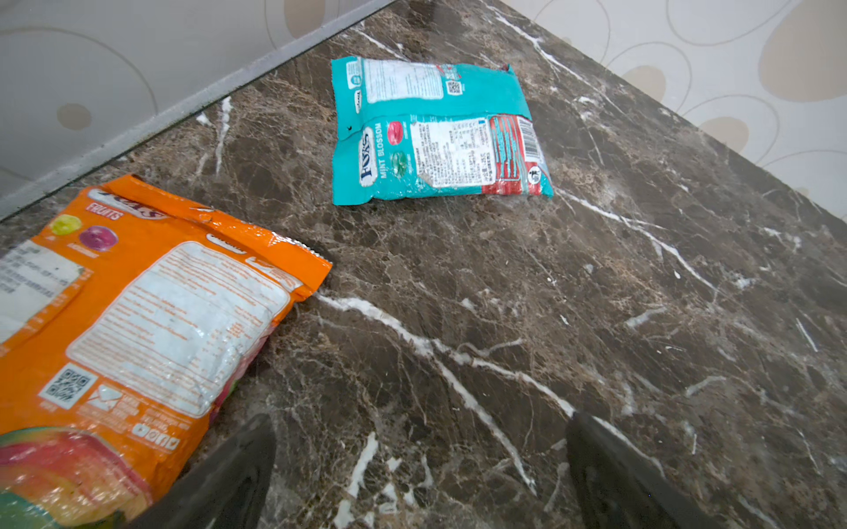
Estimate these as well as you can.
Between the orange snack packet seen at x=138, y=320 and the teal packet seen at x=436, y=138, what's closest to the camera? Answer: The orange snack packet.
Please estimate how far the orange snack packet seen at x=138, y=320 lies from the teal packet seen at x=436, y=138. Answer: 0.192 m.
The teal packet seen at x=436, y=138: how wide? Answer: 0.150 m.
